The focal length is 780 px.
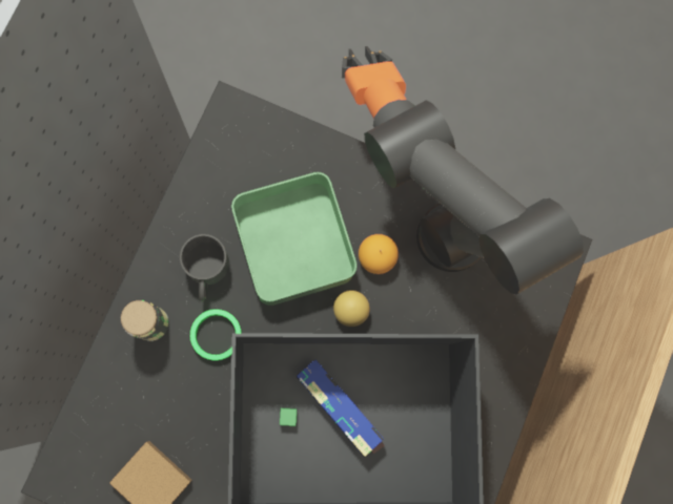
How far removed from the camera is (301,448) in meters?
1.442

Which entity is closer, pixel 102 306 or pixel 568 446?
pixel 568 446

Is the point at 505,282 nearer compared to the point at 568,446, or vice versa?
the point at 505,282

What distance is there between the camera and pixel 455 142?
7.330 ft

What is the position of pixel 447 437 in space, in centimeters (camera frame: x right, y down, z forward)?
(20.7, 34.7, 146.0)

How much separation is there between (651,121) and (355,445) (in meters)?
1.445

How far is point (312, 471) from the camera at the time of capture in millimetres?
1436

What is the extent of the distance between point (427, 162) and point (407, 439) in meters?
0.544

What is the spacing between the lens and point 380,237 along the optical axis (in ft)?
4.787

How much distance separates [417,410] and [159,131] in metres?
0.898

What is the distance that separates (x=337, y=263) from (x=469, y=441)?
0.418 metres

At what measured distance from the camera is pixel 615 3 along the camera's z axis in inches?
91.94

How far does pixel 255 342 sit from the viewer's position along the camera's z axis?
144.5cm

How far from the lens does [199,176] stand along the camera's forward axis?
1.520 m

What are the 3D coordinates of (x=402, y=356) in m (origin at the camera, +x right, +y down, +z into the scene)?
(0.124, 0.198, 1.481)

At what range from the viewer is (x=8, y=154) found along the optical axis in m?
1.165

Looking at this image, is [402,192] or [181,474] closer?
[181,474]
